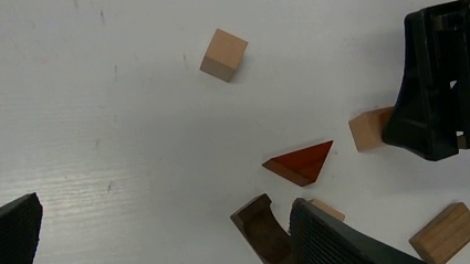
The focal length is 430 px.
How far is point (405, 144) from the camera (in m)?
0.336
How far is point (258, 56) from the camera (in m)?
0.409
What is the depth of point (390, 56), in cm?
42.6
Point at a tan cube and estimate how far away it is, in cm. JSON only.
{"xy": [227, 49], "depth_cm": 37.4}
